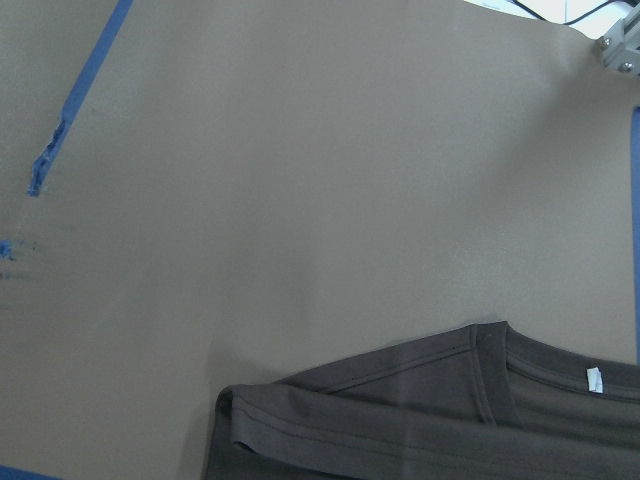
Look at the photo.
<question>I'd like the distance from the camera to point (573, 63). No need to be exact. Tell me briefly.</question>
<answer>Close to 38 cm.</answer>
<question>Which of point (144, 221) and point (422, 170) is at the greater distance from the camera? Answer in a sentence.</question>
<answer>Point (422, 170) is further.</answer>
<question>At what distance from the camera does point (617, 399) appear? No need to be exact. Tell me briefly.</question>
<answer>29 cm, roughly.</answer>
